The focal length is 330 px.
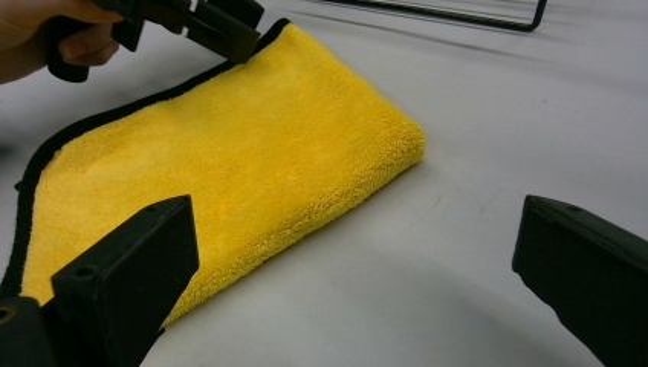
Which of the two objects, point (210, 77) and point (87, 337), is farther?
point (210, 77)

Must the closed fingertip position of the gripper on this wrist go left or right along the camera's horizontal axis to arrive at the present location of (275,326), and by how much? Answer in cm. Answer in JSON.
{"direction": "left", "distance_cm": 2.8}

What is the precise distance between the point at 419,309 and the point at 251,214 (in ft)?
0.280

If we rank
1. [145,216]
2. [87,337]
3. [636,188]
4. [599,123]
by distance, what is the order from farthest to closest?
[599,123] > [636,188] > [145,216] > [87,337]

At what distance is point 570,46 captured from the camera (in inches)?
7.48

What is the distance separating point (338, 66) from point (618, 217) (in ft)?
0.521

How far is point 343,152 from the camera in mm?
169

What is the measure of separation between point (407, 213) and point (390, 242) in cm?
1.6

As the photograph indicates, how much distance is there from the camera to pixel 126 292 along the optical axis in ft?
0.213

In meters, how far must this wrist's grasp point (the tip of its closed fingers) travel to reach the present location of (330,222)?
0.048

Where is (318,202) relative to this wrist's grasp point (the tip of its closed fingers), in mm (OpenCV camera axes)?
(-11, 2, 40)

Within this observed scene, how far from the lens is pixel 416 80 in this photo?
0.204 meters

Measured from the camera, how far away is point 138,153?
210mm

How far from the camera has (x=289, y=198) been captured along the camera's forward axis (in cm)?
15.9

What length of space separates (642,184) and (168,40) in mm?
374

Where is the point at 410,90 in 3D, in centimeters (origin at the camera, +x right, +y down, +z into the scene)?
(5.2, -5.6, 20.0)

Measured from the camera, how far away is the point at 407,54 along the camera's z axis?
0.730 feet

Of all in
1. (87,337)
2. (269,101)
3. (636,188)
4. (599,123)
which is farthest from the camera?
(269,101)

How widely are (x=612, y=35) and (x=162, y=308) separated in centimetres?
25.6

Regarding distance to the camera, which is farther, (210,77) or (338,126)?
(210,77)

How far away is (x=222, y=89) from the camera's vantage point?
0.786 feet

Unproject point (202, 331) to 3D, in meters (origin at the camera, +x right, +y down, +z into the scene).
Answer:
(-0.052, 0.063, 0.141)

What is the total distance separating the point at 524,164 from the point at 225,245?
0.466 feet

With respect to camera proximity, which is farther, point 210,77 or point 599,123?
point 210,77

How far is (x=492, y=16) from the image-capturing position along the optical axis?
226mm

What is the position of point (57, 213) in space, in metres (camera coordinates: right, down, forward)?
(-0.156, 0.018, 0.193)

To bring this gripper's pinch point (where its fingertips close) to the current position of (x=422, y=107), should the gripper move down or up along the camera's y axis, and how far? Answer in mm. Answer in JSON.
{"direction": "up", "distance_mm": 49}
